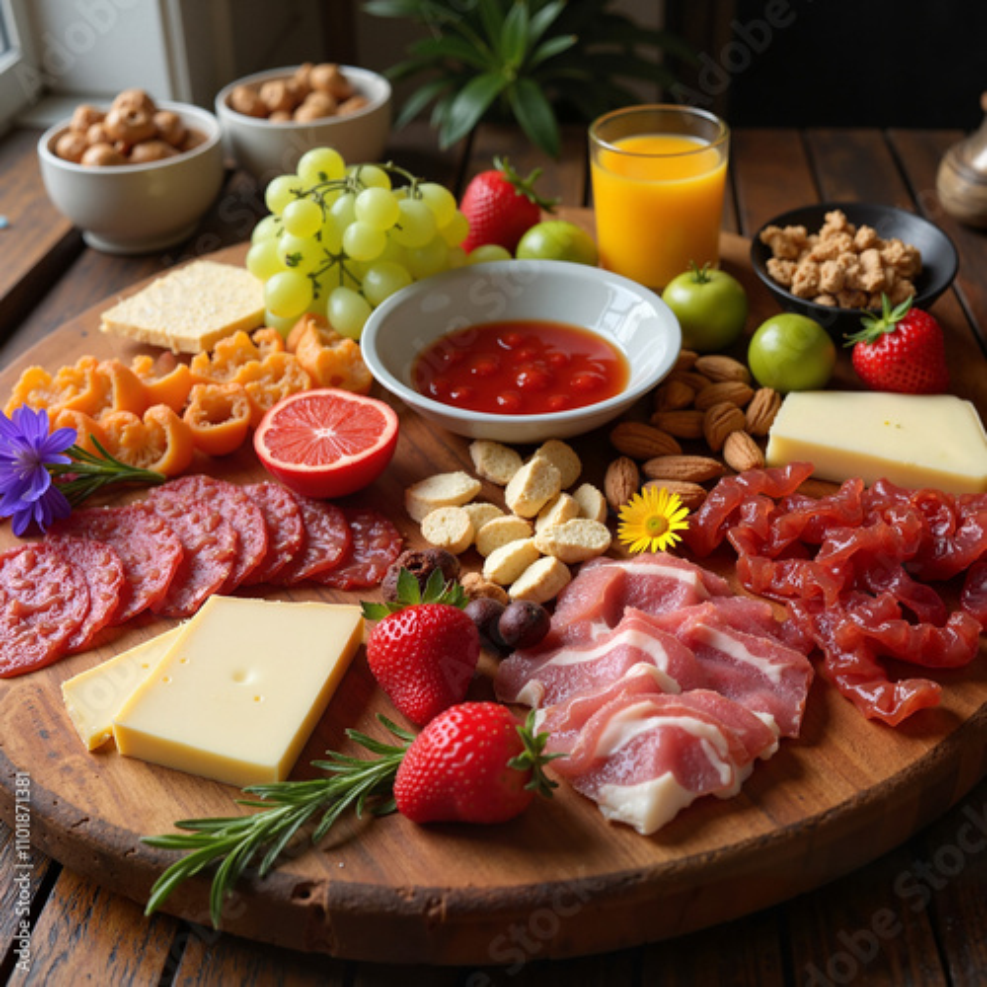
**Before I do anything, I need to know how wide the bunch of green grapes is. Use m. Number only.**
0.11

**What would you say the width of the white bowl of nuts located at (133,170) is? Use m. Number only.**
0.10

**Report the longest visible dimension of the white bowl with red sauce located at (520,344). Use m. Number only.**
0.15

